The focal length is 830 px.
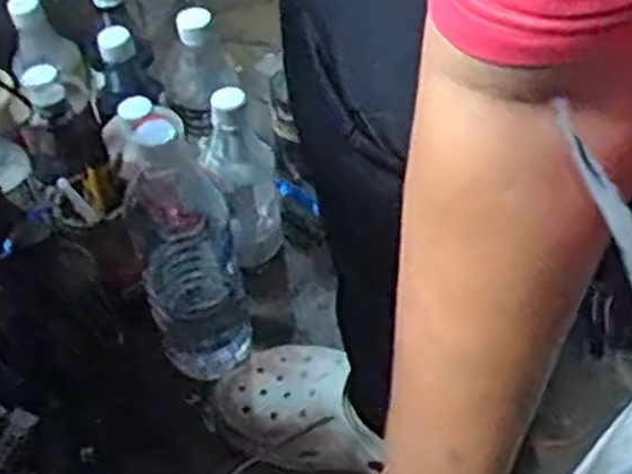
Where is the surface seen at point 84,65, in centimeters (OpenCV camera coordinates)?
(-24.9, -18.5, 89.7)

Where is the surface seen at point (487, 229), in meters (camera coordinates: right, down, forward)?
(0.063, -0.003, 0.301)

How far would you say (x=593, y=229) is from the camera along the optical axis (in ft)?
1.06

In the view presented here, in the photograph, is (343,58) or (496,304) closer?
(496,304)

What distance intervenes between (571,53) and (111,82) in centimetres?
63.9

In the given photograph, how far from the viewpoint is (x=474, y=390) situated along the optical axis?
33.2cm

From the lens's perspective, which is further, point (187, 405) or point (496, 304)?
point (187, 405)

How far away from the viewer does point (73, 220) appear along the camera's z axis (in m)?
0.70

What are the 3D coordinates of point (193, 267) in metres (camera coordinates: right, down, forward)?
(-0.100, 0.025, 0.680)

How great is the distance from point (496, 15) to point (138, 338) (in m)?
0.52

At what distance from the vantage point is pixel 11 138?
768 mm

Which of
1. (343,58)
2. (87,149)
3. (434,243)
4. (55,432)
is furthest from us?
(87,149)

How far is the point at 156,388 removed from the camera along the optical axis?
2.328ft

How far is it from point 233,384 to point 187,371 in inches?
3.08

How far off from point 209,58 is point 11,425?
394mm

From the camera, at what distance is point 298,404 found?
64.5cm

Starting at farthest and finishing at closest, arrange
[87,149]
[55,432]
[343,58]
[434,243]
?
[87,149] > [55,432] > [343,58] > [434,243]

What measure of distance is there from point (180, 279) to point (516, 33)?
0.47 meters

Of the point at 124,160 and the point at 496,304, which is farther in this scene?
the point at 124,160

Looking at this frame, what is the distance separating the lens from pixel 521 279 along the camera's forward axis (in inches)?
12.37

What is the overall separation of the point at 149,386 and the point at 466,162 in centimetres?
47.9

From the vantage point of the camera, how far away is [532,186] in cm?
29.9

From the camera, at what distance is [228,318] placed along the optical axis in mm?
711
